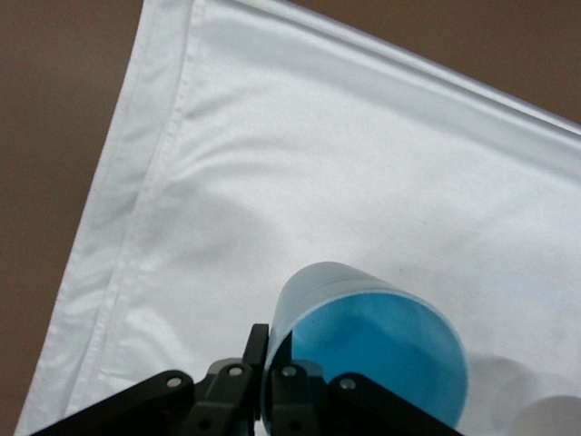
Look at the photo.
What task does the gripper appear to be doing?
Handling a cup over a cloth

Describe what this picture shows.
A black gripper is at the wall of a cup with a blue inside, above a white cloth laid on a brown surface.

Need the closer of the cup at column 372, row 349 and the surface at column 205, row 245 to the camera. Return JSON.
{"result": "cup at column 372, row 349"}

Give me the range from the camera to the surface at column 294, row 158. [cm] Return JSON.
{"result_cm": 30.5}

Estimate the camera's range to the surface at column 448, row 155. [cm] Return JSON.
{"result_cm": 30.6}

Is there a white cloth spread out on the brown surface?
Yes, a white cloth is lying on the brown surface.

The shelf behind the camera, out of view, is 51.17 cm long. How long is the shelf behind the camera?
51.17 cm

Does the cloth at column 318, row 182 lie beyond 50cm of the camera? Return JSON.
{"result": false}

